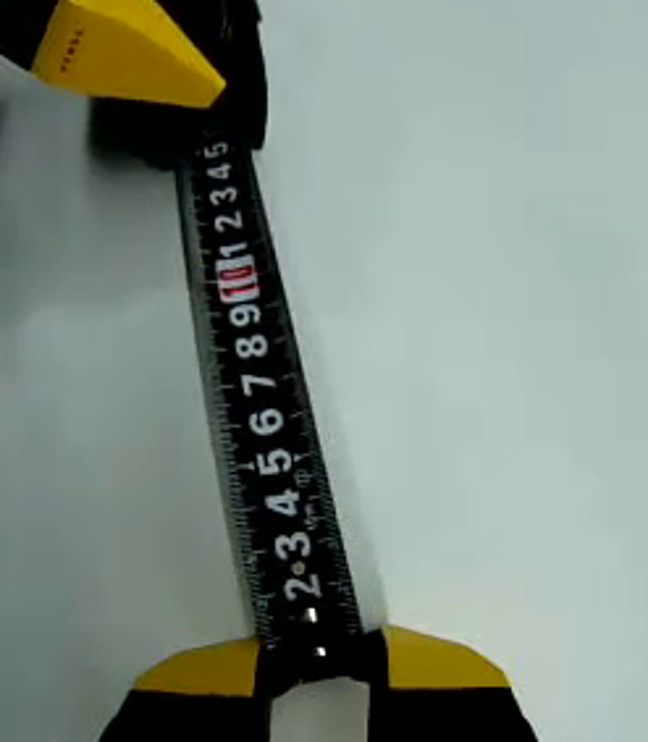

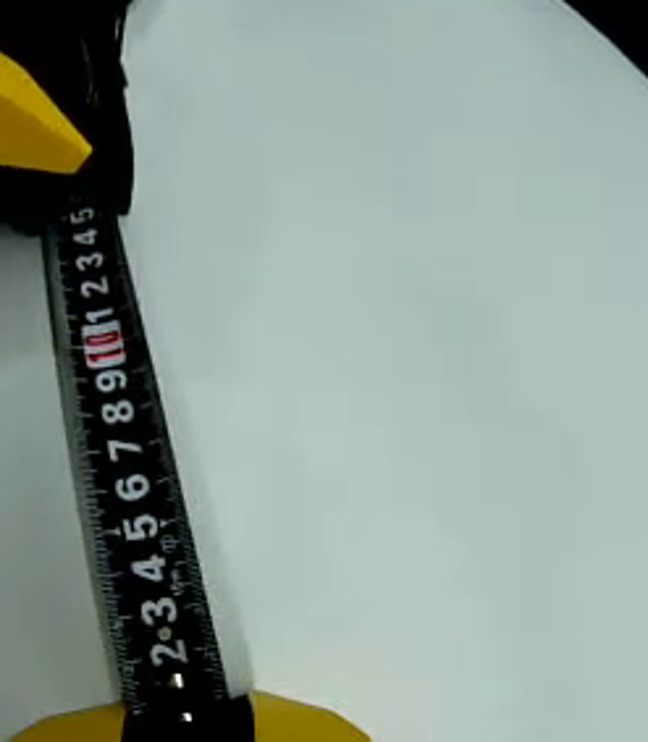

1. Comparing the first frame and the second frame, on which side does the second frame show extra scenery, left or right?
right
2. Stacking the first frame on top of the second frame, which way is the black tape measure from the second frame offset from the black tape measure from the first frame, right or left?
left
